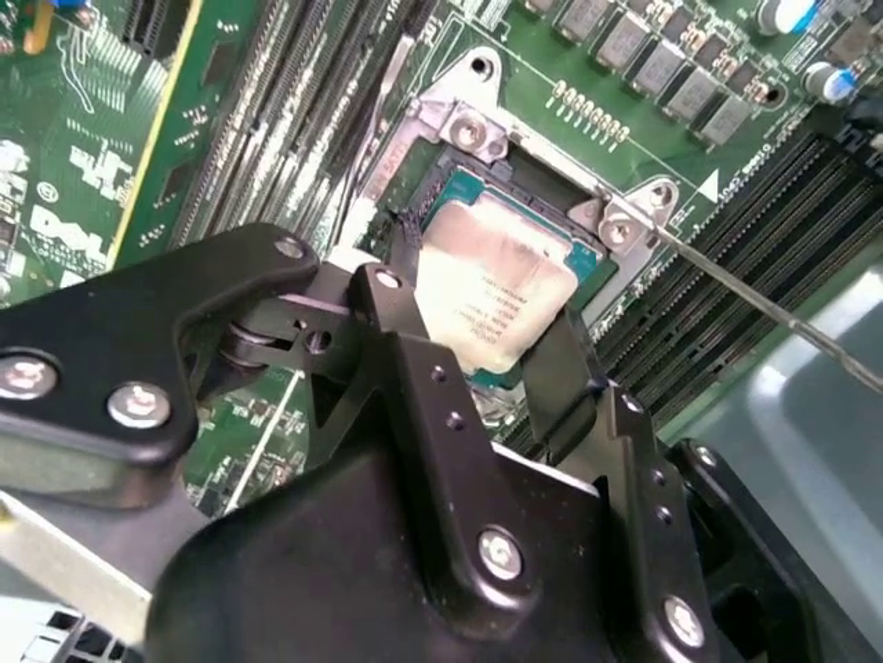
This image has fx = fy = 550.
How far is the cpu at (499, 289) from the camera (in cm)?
14.9
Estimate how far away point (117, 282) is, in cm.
8.0
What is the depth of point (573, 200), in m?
0.143
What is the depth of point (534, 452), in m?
0.186
